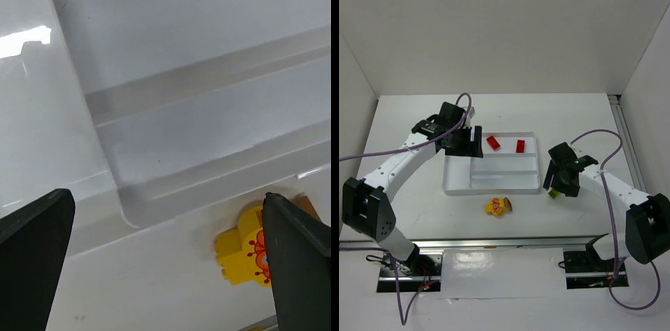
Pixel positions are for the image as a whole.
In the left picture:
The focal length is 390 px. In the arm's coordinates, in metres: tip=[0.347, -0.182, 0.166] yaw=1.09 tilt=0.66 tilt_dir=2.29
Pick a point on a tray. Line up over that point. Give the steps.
Tray: pixel (240, 22)
Where the gripper would land: (116, 123)
Gap right in the image ≈ 0.091 m
Gap up in the image ≈ 0.072 m
Image right, in the arm's axes = (cos(yaw), sin(yaw)) = (cos(1.09), sin(1.09)) = (0.462, 0.887)
Image up, in the arm's axes = (-sin(yaw), cos(yaw)) = (-0.887, 0.462)
Move = gap right × image right + gap up × image up = 0.091 × (0.462, 0.887) + 0.072 × (-0.887, 0.462) = (-0.022, 0.114) m
Target = tip + move = (0.347, -0.182) + (-0.022, 0.114) = (0.325, -0.068) m
Length of the move = √((-0.022)² + 0.114²) = 0.116 m
Lined up already (within 0.02 m)? 0.116 ≥ 0.02, so no
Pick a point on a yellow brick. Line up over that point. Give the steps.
Yellow brick: pixel (241, 252)
Where the gripper would land: (116, 123)
Gap right in the image ≈ 0.092 m
Gap up in the image ≈ -0.104 m
Image right, in the arm's axes = (cos(yaw), sin(yaw)) = (cos(1.09), sin(1.09)) = (0.462, 0.887)
Image up, in the arm's axes = (-sin(yaw), cos(yaw)) = (-0.887, 0.462)
Move = gap right × image right + gap up × image up = 0.092 × (0.462, 0.887) + (-0.104) × (-0.887, 0.462) = (0.135, 0.034) m
Target = tip + move = (0.347, -0.182) + (0.135, 0.034) = (0.482, -0.148) m
Length of the move = √(0.135² + 0.034²) = 0.139 m
Lined up already (within 0.02 m)? 0.139 ≥ 0.02, so no
